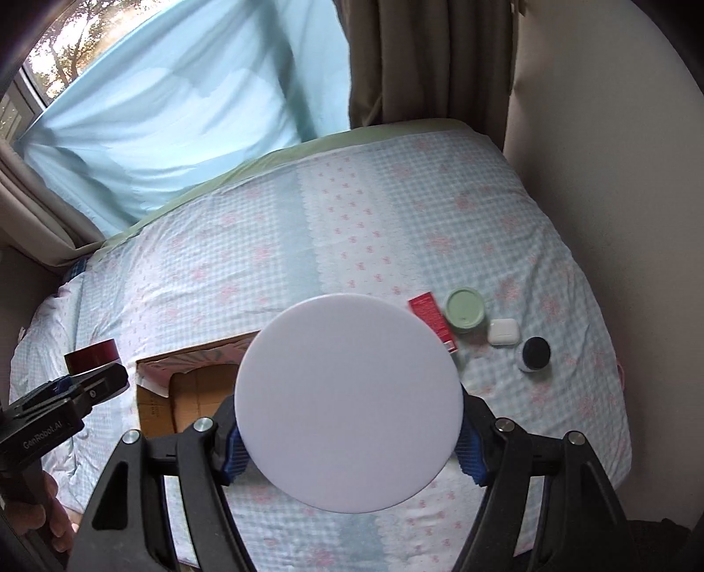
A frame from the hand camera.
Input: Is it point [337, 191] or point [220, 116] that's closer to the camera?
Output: Point [337, 191]
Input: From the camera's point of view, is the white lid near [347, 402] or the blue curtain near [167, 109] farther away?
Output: The blue curtain
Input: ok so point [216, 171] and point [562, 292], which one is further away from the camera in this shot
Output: Point [216, 171]
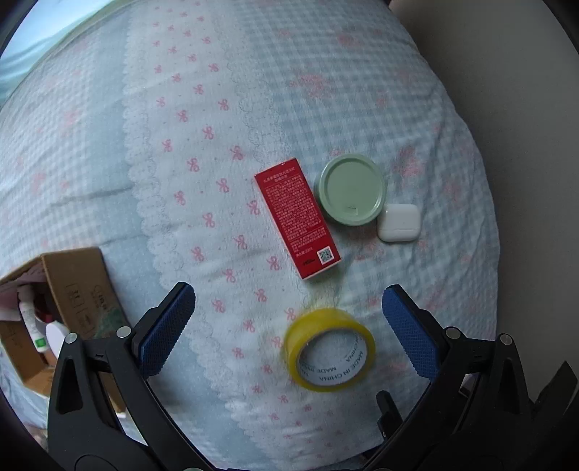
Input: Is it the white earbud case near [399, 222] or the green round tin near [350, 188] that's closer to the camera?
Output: The green round tin
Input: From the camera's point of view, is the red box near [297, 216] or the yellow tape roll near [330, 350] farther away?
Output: The yellow tape roll
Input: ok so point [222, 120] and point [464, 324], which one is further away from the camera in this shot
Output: Point [464, 324]
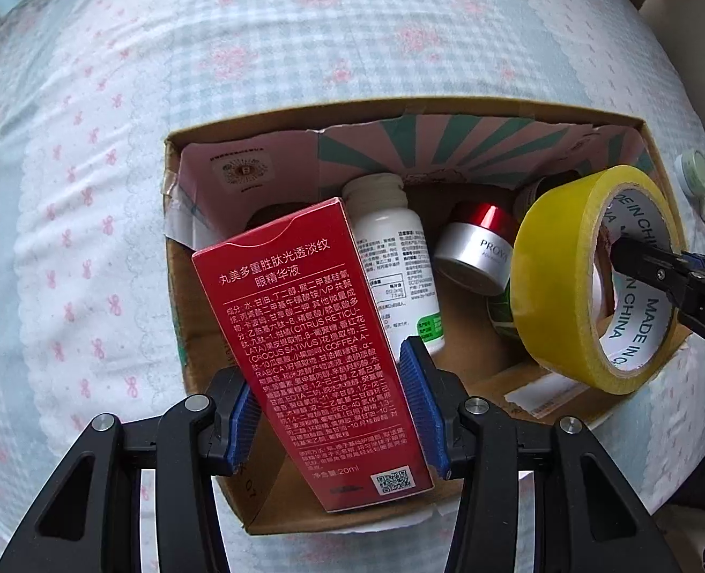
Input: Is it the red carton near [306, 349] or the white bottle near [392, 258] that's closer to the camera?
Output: The red carton
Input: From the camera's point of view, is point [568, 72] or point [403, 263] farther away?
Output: Point [568, 72]
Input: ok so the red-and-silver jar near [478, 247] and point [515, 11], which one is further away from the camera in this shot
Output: Point [515, 11]
